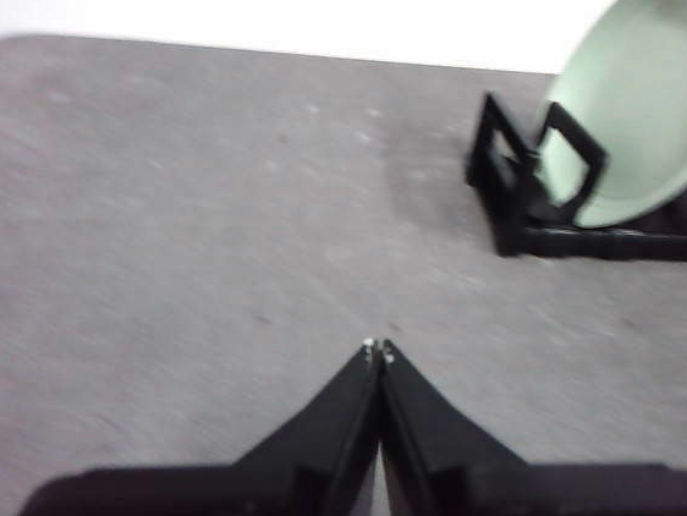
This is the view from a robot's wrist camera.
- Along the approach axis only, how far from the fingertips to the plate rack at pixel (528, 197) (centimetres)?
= 24.0
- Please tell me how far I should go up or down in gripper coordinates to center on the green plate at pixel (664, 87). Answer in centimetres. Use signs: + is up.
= 3.9
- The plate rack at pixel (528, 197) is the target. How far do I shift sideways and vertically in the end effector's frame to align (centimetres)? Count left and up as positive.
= (-9.9, -2.6)
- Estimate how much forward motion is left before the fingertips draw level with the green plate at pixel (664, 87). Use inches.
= 11.5
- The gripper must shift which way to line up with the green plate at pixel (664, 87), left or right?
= right
